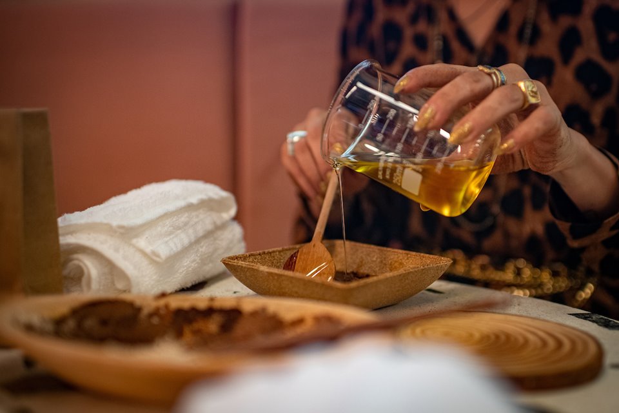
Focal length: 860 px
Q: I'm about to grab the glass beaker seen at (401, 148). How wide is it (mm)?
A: 66 mm.
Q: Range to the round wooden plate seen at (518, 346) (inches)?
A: 17.5 in.
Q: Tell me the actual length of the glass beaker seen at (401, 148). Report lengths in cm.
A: 11.0 cm.
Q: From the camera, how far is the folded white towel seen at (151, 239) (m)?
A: 0.577 m.
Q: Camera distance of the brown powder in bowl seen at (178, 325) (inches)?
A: 17.2 in.
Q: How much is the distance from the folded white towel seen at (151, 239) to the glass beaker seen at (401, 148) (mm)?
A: 177 mm.
